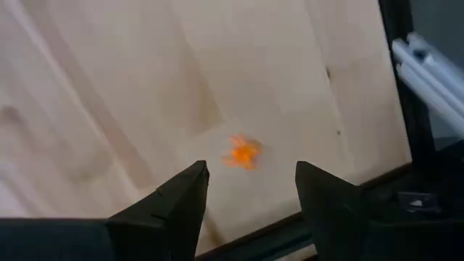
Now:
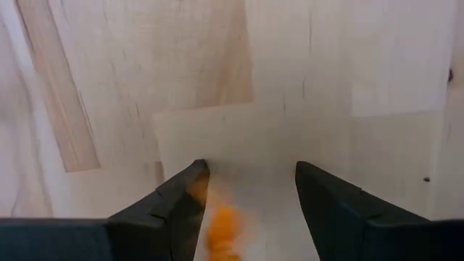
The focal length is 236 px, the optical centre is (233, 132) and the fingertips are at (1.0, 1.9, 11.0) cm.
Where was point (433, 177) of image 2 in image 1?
[342, 130]
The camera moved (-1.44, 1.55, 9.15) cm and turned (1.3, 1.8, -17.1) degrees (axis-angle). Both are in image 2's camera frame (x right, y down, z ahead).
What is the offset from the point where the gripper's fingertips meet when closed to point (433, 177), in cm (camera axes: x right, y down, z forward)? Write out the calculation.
Match in image 1: (342, 130)
Lens distortion: small
Without the rotation = (342, 130) rotated by (-1.3, -1.8, 17.1) degrees = (328, 166)
Parallax in x = 328 − 433 = -105 px
Pixels from centre = 328 − 233 = 95 px
Depth = (focal length × move right − pixels from centre × move ahead) ÷ parallax = (236 × (-1.44) − 95 × 9.15) ÷ (-105) = (-339.84 − 869.25) ÷ (-105) = -1209.09 ÷ (-105) = 11.5 cm
Right of the camera ≈ 9.9 cm
Down from the camera ≈ 2.2 cm
From the fingertips = (right, down, depth) − fingertips = (9.9, 2.2, 11.5) − (1.0, 1.9, 11.0) = (8.9, 0.3, 0.5) cm
Is that point where the fingertips would close? no
